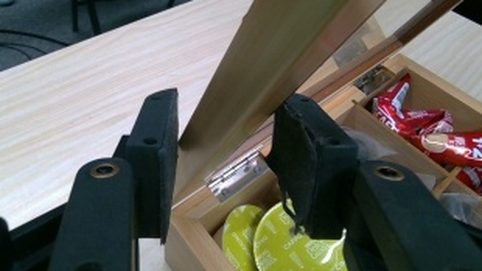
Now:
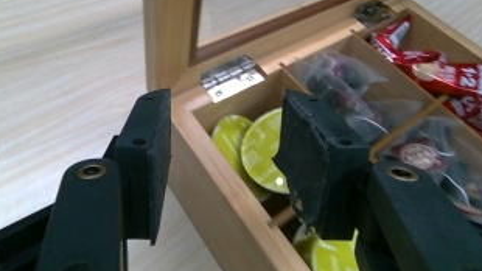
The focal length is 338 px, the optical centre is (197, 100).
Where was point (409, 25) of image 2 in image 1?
[409, 86]
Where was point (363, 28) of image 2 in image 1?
[363, 97]
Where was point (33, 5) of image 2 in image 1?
[27, 85]
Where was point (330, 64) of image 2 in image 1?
hidden
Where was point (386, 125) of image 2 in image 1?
hidden
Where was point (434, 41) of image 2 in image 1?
[436, 100]
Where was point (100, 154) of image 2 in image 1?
hidden
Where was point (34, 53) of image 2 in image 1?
[31, 140]
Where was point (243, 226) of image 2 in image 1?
out of view
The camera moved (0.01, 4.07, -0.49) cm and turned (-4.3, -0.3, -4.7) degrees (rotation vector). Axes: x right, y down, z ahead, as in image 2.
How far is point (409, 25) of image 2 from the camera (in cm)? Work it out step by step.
Same point in image 1: (409, 86)
Lens distortion: small
With the camera's turn undone = (409, 86) rotated by (4.3, 0.3, 4.7) degrees = (414, 78)
Shift in y = 78 - 25 = 53 px
Pixels from centre = 78 - 100 = -22 px
Depth = (focal length * move down - pixels from centre * move ahead) / shift = (338 * 4.07 - (-22) * (-0.49)) / 53 = (1375.66 - 10.78) / 53 = 1364.88 / 53 = 25.8 cm
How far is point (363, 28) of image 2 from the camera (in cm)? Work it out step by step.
Same point in image 1: (363, 97)
Lens distortion: small
With the camera's turn undone = (363, 97) rotated by (4.3, 0.3, 4.7) degrees = (366, 85)
Shift in y = 85 - 28 = 57 px
Pixels from centre = 85 - 100 = -15 px
Depth = (focal length * move down - pixels from centre * move ahead) / shift = (338 * 4.07 - (-15) * (-0.49)) / 57 = (1375.66 - 7.35) / 57 = 1368.31 / 57 = 24.0 cm
